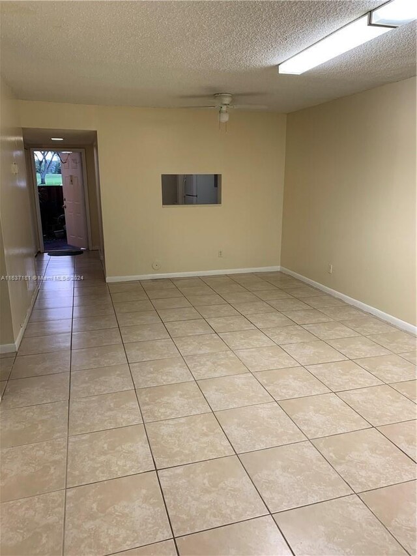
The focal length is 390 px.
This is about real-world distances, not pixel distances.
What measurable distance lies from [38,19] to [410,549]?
317cm

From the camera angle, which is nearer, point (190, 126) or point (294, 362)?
point (294, 362)

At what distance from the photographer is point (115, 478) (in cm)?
187

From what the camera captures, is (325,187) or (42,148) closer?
(325,187)

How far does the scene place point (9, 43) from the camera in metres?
2.62

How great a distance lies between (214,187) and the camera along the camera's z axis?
6.95 m

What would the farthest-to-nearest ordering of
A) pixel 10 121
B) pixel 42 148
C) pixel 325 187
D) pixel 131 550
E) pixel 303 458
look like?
pixel 42 148, pixel 325 187, pixel 10 121, pixel 303 458, pixel 131 550

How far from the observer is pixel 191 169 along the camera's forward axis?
5402mm

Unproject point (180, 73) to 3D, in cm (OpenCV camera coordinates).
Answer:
(-24, -177, 338)

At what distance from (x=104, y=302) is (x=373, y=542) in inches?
142

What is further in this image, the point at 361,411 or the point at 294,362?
the point at 294,362

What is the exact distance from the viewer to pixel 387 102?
3727mm

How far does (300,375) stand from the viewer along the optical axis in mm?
2850

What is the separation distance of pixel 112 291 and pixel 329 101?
348 centimetres

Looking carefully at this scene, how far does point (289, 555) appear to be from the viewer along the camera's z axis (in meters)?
1.48

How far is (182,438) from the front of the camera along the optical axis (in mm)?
2152

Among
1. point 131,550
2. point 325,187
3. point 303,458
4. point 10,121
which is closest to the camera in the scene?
point 131,550

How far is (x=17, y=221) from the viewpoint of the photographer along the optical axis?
3879 mm

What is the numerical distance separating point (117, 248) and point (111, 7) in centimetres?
351

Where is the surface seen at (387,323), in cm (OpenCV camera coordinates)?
(178, 45, 388)

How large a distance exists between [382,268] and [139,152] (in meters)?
3.31

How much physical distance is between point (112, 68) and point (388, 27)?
2.07 metres

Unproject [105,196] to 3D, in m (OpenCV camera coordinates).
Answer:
(-1.35, -1.07, 5.14)
